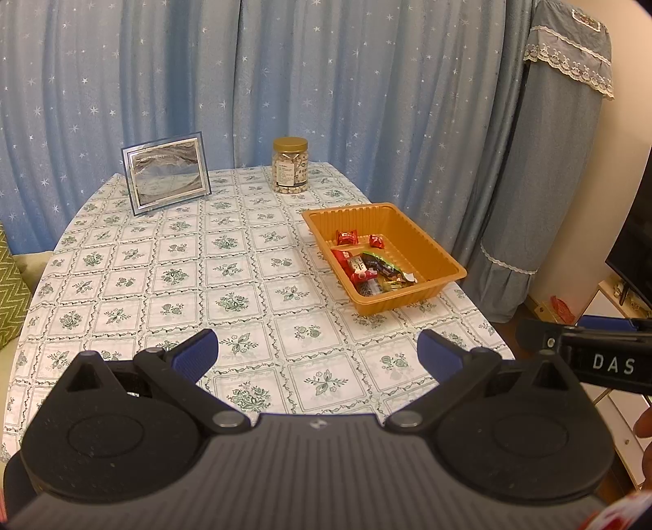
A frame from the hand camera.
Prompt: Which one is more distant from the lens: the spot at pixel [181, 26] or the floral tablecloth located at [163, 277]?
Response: spot at pixel [181, 26]

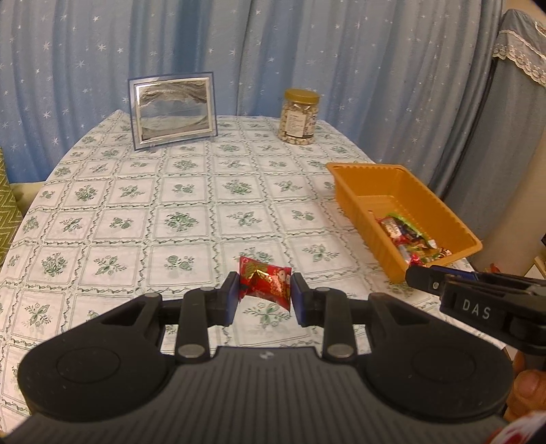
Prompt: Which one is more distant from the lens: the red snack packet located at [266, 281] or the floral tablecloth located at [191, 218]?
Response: floral tablecloth

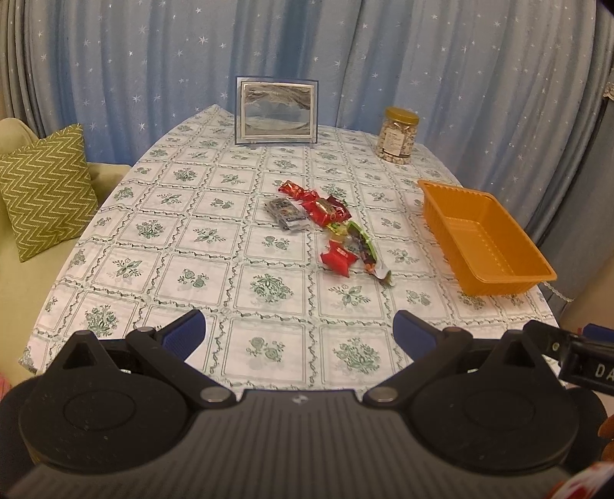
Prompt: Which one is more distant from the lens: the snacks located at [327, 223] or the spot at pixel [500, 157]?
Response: spot at pixel [500, 157]

